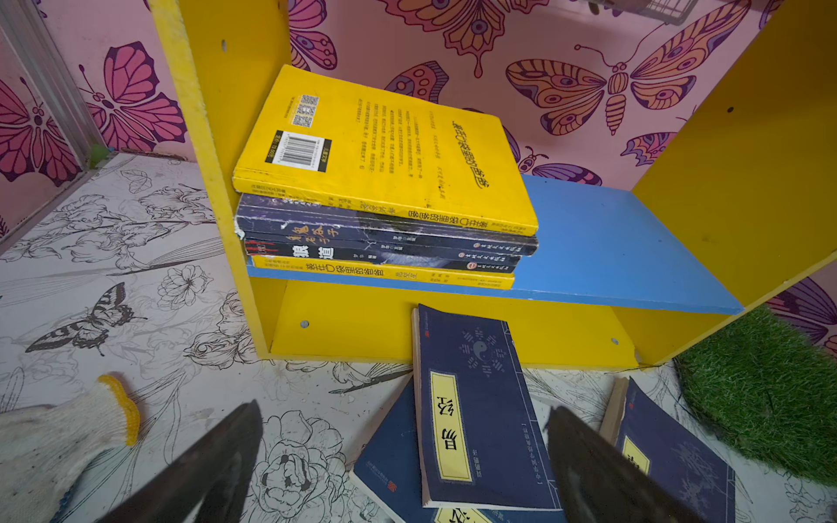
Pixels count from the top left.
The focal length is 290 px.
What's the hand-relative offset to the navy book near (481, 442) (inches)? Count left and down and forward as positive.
[-3, 8, 5]
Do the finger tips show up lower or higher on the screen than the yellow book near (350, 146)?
Lower
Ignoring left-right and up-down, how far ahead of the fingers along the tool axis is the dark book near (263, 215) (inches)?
4
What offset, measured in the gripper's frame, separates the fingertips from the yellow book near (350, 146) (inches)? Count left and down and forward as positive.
[2, -2, 6]
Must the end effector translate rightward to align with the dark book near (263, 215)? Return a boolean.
False
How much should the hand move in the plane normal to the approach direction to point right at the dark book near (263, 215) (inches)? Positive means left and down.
[3, -1]
